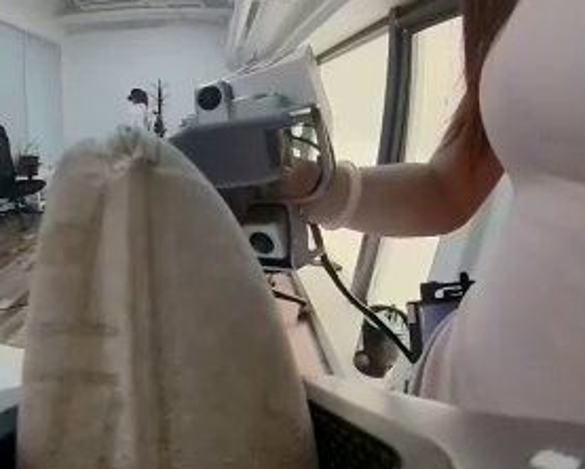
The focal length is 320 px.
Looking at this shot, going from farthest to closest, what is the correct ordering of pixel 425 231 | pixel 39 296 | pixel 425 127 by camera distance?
pixel 425 127, pixel 425 231, pixel 39 296

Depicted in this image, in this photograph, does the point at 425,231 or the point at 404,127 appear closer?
the point at 425,231

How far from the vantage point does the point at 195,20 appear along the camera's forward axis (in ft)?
14.040

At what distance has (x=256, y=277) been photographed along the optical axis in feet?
0.228

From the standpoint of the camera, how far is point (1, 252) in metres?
2.032

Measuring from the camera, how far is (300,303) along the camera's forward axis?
2251 millimetres

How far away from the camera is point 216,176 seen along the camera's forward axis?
160 mm

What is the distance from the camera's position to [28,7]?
2.501 meters

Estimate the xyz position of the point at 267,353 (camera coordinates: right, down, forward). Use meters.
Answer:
(-0.004, 0.025, 0.065)

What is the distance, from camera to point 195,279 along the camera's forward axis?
62mm

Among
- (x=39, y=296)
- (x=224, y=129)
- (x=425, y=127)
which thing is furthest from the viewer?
(x=425, y=127)

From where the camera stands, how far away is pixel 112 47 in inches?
154.94

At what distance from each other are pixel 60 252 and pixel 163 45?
5.436 meters

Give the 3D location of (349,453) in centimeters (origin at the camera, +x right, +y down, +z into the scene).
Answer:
(1.5, 4.7, 6.5)

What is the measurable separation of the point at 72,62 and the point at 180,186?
5576 millimetres

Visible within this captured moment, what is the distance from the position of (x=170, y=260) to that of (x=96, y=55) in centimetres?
552.4

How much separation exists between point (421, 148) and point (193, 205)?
1.715m

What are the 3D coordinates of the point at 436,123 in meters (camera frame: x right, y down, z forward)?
(0.689, -0.500, 1.490)

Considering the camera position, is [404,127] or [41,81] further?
[41,81]

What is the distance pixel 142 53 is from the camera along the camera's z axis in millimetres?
4130

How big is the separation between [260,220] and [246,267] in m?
0.144

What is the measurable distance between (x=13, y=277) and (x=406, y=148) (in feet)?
8.960
